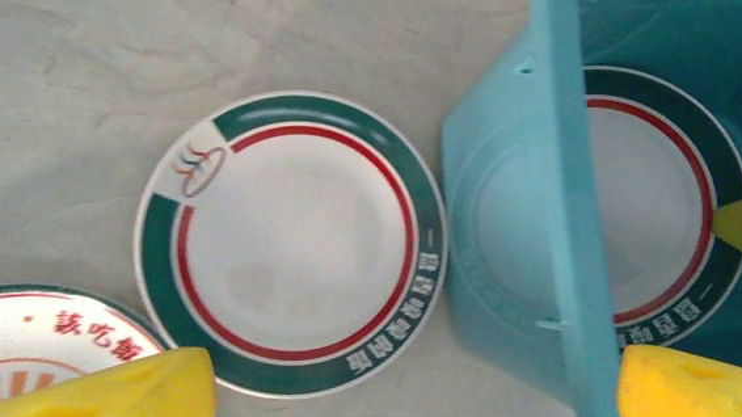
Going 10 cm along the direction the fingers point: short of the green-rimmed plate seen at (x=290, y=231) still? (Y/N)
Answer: Y
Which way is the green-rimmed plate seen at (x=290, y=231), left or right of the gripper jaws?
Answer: left
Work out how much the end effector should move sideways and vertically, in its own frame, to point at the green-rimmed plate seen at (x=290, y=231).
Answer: left 7.7 cm; down 9.8 cm
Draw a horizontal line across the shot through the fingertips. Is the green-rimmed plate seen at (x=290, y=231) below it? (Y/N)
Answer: N
